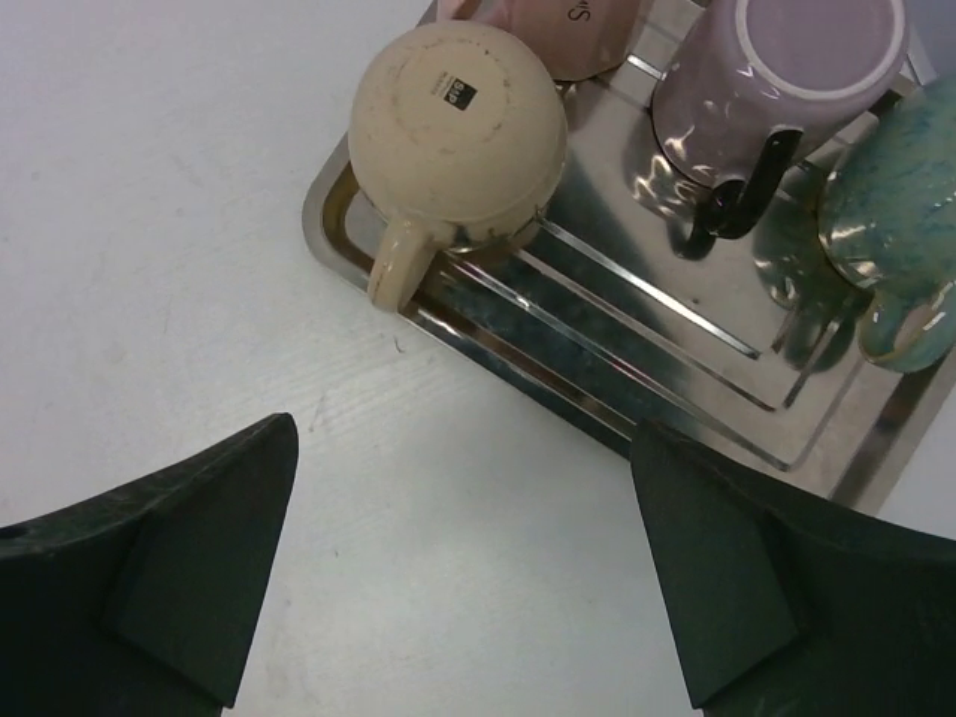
Q: how far are the fingertips from the metal tray near <628, 402>? Reply in plain English. Answer: That's about 19.5 cm.
How far forward, along the gripper's axis, is the cream mug near <457, 126> from the tips of the jaws? Reply in plain English. Answer: Close to 14.5 cm.
How much do the fingers need to go left or right to get in line with the cream mug near <457, 126>? Reply in plain English. Answer: That's 0.4 cm to the left.
